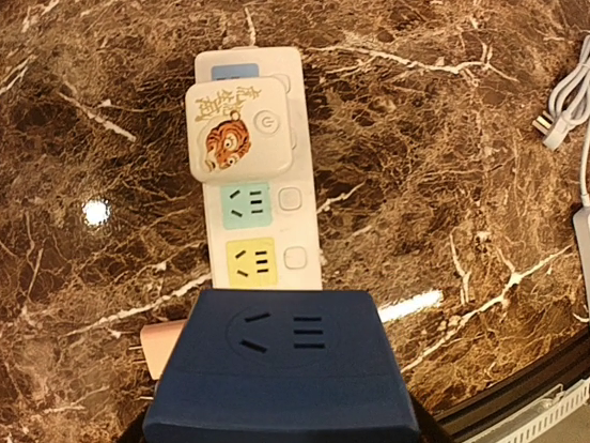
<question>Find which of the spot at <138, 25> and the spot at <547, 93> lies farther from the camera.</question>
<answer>The spot at <547, 93> sits farther back.</answer>
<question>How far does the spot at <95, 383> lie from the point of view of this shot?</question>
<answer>It's roughly 265 mm from the lens.</answer>
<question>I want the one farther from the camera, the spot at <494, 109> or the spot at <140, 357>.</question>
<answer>The spot at <494, 109> is the farther one.</answer>
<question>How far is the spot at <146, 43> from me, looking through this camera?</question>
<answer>The spot at <146, 43> sits about 262 mm away.</answer>
